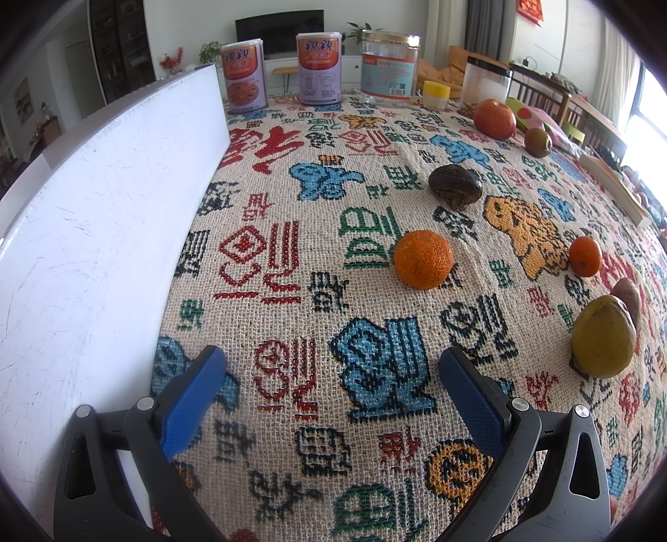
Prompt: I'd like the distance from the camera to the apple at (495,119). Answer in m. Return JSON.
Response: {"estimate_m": 0.262}

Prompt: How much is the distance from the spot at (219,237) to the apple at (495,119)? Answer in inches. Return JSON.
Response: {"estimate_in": 15.1}

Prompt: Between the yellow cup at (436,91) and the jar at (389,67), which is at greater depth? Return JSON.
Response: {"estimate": "yellow cup"}

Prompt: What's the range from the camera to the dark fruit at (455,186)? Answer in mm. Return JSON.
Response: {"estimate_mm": 163}

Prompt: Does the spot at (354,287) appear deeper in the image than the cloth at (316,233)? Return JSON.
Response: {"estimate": false}

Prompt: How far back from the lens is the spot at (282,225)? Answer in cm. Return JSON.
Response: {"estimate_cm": 16.5}

